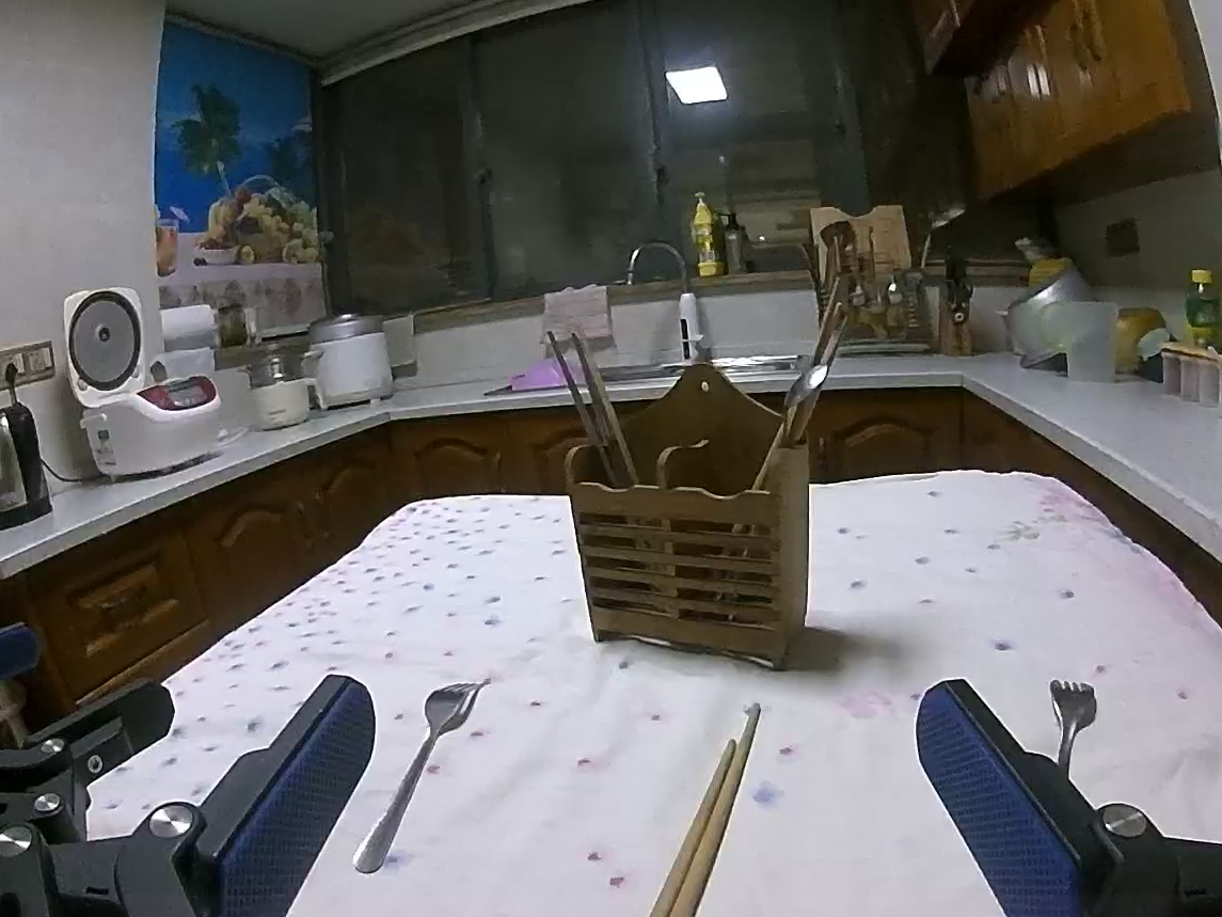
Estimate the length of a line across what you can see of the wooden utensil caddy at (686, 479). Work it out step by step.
True span ≈ 18.6 cm
Endpoints: (684, 645), (688, 369)
Span in the image = √((688 − 684)² + (645 − 369)²) = 276 px
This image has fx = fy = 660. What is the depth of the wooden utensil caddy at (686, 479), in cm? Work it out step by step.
Distance from the camera = focal length × true span / span in the image = 660 × 18.6 / 276 = 44.5 cm
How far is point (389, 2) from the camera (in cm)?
176.5
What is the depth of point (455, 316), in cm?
211.6
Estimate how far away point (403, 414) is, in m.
1.622
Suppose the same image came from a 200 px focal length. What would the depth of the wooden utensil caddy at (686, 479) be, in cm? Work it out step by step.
Distance from the camera = focal length × true span / span in the image = 200 × 18.6 / 276 = 13.5 cm
